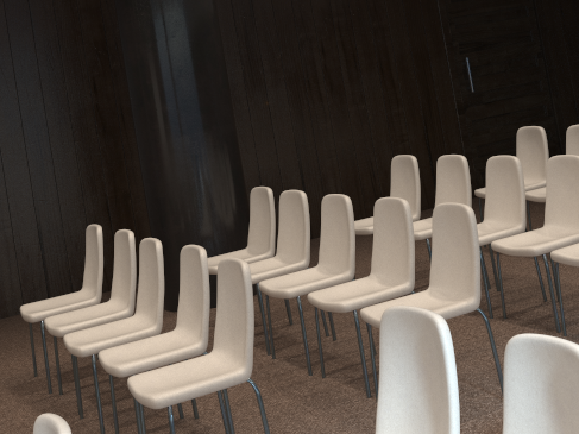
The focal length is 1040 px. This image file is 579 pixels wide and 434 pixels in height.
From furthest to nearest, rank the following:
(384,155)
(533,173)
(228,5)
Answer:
(384,155) → (228,5) → (533,173)

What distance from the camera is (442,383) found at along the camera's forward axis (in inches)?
128

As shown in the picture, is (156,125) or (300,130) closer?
(156,125)

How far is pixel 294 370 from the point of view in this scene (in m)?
6.21

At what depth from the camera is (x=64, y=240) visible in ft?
31.0

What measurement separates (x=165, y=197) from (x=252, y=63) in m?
2.43

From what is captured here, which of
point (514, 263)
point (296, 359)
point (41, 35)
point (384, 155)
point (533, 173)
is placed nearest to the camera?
point (296, 359)

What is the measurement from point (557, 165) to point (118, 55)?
462 centimetres

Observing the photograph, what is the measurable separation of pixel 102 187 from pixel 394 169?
2.88m

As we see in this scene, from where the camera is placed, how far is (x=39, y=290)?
9369 millimetres

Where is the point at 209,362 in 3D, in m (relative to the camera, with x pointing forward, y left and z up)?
(4.89, 0.35, -0.63)

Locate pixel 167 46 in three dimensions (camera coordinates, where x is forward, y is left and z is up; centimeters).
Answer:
(790, 94, 128)

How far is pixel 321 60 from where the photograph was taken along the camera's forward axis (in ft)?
34.1

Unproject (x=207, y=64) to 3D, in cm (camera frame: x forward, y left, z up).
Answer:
(803, 64, 116)

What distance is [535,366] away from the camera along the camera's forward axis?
9.44ft

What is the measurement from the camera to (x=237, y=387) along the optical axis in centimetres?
610

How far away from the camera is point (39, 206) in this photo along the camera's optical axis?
9311 mm

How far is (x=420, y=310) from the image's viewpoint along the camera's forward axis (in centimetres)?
332

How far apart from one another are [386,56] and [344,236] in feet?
15.5

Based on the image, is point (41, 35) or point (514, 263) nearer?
point (514, 263)

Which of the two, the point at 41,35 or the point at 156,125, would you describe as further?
the point at 41,35

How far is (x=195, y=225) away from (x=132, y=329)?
2326 mm

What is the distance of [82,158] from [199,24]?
2.09 meters
